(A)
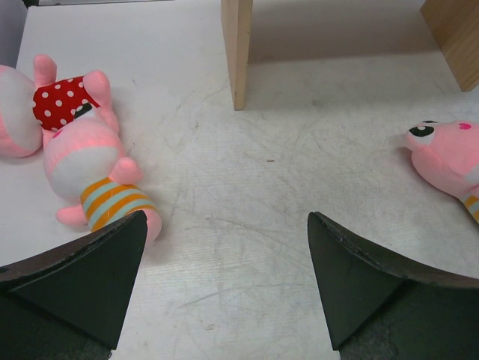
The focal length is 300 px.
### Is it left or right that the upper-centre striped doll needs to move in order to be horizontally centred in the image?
Right.

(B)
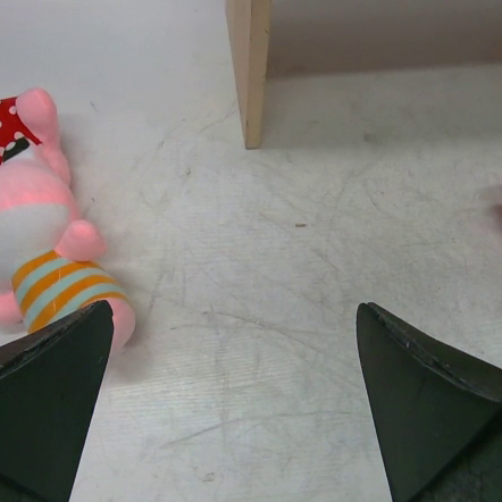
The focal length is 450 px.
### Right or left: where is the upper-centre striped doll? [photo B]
Left.

